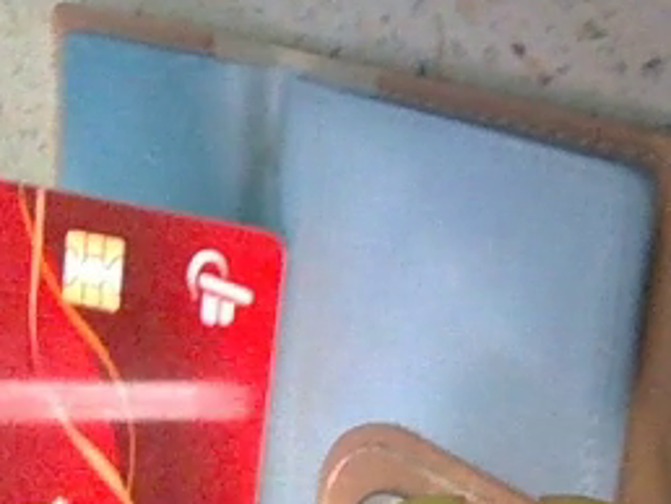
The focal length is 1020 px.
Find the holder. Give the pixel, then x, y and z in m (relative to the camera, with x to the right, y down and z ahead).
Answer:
(459,287), at (0.014, 0.004, 0.115)

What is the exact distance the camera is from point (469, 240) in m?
0.113

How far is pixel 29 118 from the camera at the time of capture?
0.798 feet

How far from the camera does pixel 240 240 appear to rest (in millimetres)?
144

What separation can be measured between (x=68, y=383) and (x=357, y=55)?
2.50 inches

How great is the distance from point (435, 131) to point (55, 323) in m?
0.067

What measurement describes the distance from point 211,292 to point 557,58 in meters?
0.062

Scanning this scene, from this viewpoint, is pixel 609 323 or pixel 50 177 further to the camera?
pixel 50 177

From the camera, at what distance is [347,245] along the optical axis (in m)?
0.132

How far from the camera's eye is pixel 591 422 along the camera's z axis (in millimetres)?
101

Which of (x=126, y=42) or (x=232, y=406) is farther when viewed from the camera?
(x=126, y=42)

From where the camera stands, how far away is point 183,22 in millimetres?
179

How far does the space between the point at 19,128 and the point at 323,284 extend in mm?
136

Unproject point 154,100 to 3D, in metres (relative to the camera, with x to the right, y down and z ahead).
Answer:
(-0.030, -0.026, 0.174)

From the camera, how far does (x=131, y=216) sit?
14.6 cm

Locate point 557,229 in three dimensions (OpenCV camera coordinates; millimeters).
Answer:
(23, -2, 102)

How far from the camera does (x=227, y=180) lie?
0.158 m

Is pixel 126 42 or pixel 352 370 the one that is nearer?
pixel 352 370
